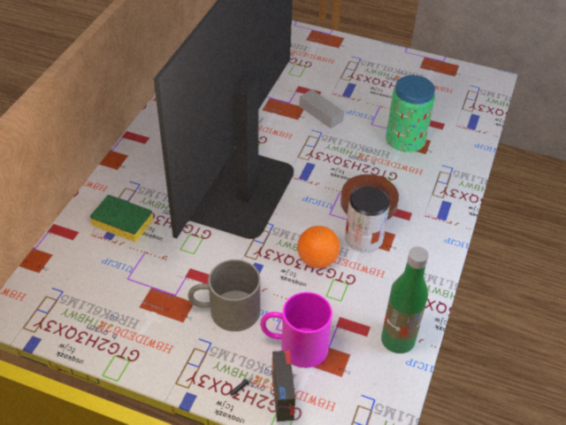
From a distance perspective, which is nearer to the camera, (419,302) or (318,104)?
(419,302)

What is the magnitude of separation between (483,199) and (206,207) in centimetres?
129.2

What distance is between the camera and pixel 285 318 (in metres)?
1.24

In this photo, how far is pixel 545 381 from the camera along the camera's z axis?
2089 millimetres

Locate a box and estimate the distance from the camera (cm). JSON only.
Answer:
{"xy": [283, 386], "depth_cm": 120.1}

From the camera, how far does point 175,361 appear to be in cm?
130.6

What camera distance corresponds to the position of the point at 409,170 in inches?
64.26

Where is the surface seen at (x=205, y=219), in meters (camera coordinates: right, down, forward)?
(-0.151, 0.013, 1.512)

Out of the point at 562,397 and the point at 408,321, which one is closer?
the point at 408,321

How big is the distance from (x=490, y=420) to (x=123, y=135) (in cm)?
117.2

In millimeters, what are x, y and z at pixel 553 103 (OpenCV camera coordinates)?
(881, -356, 2535)

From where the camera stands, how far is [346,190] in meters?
1.55

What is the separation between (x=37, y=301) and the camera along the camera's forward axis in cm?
138.2

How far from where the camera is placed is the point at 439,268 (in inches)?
57.31

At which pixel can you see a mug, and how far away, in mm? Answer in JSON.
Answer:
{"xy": [232, 286], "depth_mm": 1393}

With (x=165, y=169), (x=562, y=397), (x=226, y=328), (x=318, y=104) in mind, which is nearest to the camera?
(x=165, y=169)

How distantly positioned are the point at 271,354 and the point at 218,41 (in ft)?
1.73

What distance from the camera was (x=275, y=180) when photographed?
1589 mm

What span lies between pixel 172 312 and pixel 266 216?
27.7cm
